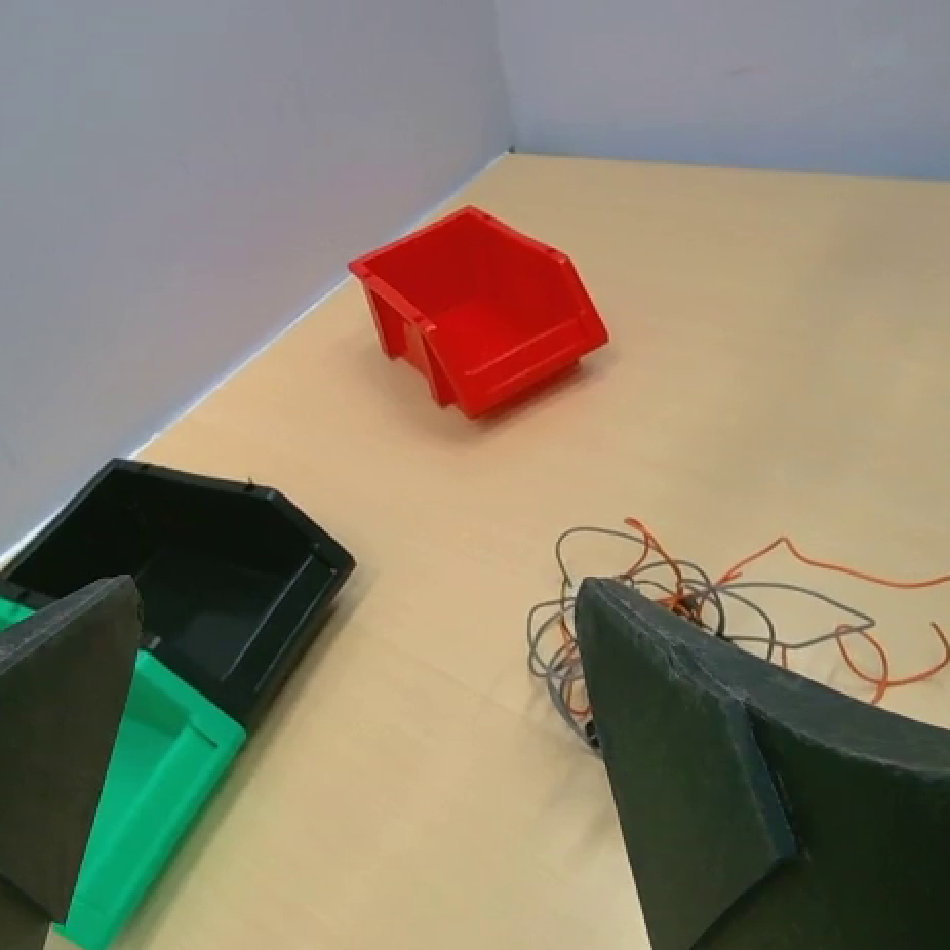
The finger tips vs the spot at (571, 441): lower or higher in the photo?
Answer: Lower.
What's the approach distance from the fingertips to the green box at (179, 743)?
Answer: 7.9 cm.
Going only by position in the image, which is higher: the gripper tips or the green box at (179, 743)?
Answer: The gripper tips.
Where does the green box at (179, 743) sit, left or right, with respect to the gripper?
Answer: Left.
